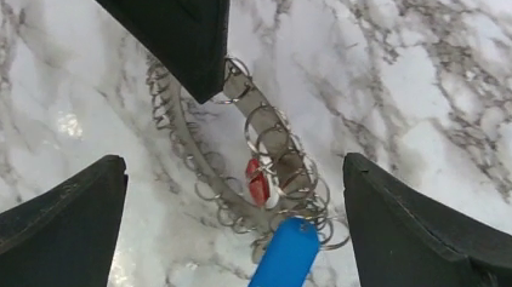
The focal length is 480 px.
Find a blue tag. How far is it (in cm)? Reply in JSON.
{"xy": [276, 285], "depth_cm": 18.1}
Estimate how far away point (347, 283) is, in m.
0.305
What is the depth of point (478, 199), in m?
0.318
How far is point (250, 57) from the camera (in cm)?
35.9
